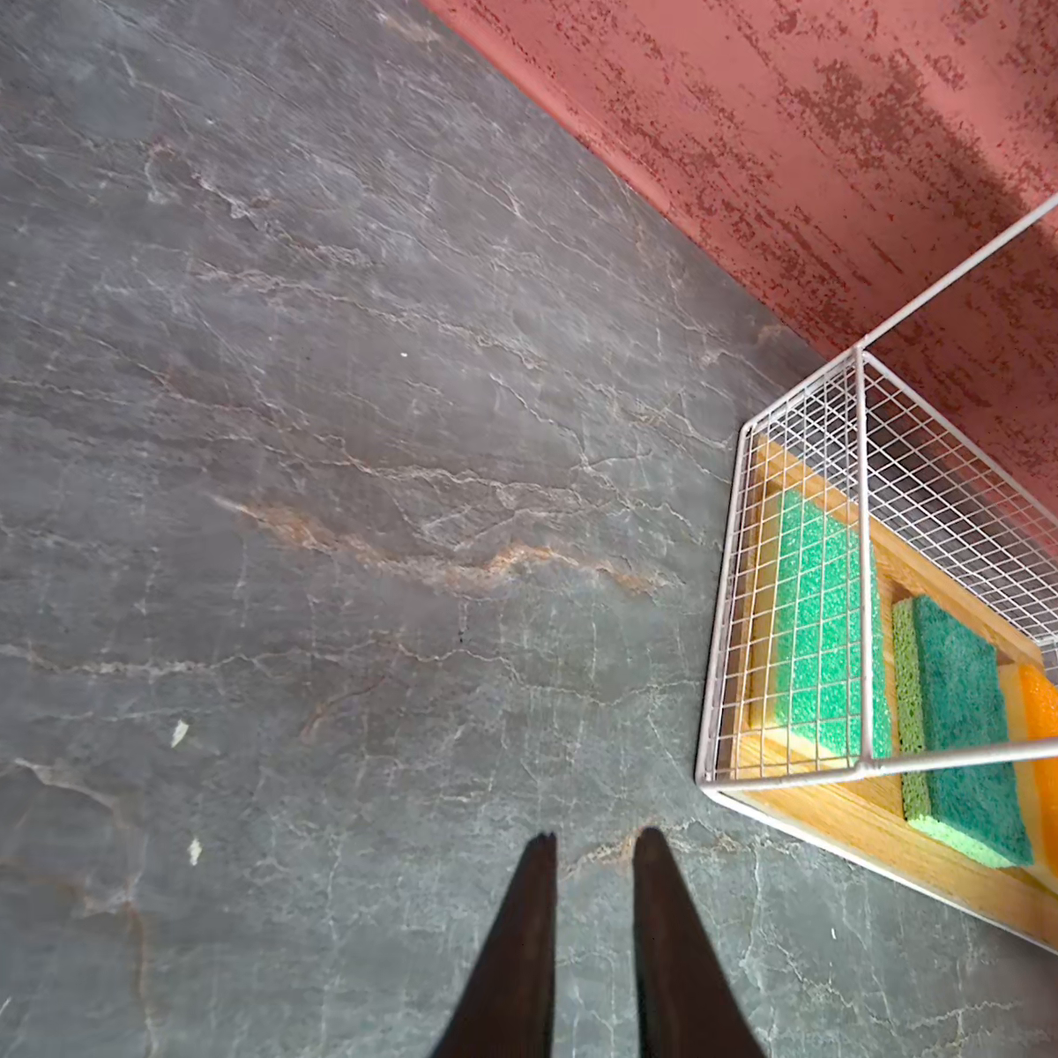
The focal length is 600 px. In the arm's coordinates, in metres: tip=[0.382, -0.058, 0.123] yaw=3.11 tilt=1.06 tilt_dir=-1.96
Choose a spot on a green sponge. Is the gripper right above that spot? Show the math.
Green sponge: at (958, 802)
Spot straight below the gripper: (387, 870)
Gap right in the image ~ 0.254 m
Gap up in the image ~ 0.024 m
Image right, in the arm's axes = (cos(yaw), sin(yaw)) = (cos(3.11), sin(3.11)) = (-1.000, 0.032)
Image up, in the arm's axes = (-sin(yaw), cos(yaw)) = (-0.032, -1.000)
Move = gap right * image right + gap up * image up = 0.254 * (-1.000, 0.032) + 0.024 * (-0.032, -1.000) = (-0.255, -0.016) m
New position = tip + move = (0.382, -0.058) + (-0.255, -0.016) = (0.127, -0.074) m
Length of the move = sqrt((-0.255)**2 + (-0.016)**2) = 0.256 m
Lined up (within 0.02 m)? 0.256 >= 0.02, so no
